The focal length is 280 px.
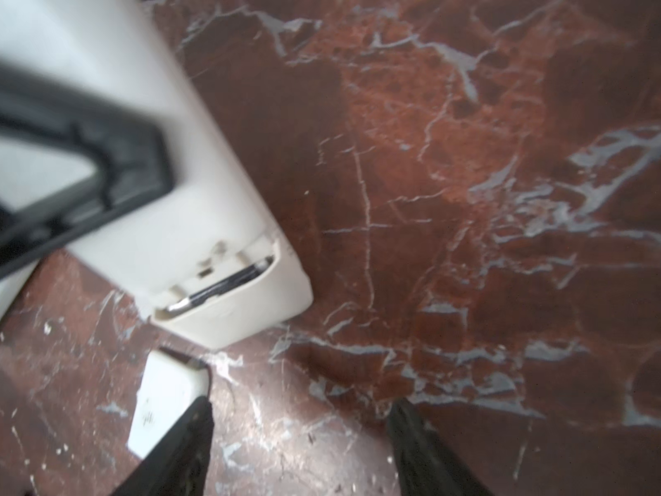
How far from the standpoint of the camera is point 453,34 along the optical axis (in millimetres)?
123

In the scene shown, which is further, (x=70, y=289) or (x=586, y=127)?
(x=70, y=289)

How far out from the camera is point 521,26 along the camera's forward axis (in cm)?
11.9

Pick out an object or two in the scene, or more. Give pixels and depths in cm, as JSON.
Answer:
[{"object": "dark battery", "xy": [219, 283], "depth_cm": 9.1}]

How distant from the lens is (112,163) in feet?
0.182

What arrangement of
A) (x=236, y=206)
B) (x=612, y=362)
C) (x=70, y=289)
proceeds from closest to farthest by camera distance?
(x=236, y=206), (x=612, y=362), (x=70, y=289)

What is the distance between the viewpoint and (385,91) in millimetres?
126

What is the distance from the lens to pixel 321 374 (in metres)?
0.120

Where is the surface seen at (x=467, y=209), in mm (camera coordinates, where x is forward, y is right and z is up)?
(116, 52, 14)

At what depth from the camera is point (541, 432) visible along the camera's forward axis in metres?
0.106

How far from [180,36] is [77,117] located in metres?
0.140

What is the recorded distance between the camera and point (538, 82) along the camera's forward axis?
0.380 ft

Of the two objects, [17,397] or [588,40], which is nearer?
[588,40]

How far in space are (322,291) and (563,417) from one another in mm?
92

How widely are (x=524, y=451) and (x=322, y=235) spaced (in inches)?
4.05

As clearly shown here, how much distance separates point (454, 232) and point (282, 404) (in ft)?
0.324

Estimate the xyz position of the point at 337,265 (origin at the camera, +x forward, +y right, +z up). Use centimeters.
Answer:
(12.3, 0.2, -0.7)

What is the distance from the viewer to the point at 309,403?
0.120 metres
